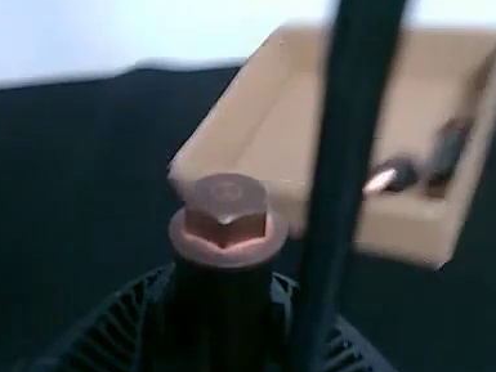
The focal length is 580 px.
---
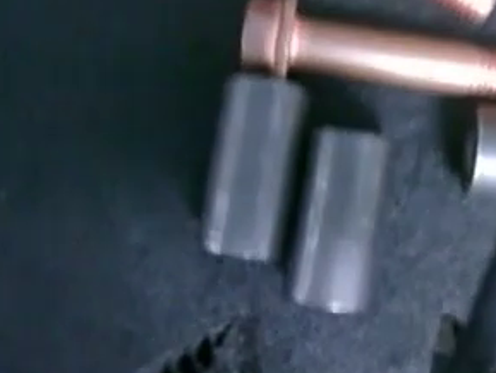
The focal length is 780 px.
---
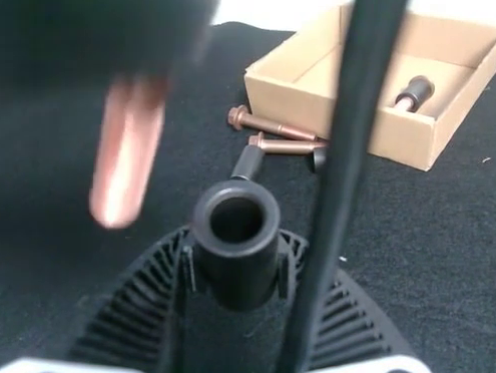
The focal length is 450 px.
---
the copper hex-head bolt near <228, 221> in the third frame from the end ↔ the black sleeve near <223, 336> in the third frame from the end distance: 25 mm
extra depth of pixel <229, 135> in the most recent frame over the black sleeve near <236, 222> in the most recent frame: 248 mm
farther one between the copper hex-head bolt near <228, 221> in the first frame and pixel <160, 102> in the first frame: pixel <160, 102> in the first frame
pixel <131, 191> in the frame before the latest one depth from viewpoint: 191 mm
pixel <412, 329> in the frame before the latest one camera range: 182 mm
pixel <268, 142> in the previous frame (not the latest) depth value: 163 mm
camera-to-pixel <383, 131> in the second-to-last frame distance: 184 mm
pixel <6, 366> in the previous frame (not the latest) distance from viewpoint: 194 mm
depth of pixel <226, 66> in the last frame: 449 mm
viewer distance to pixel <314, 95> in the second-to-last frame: 185 mm
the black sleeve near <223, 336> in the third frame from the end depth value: 112 mm
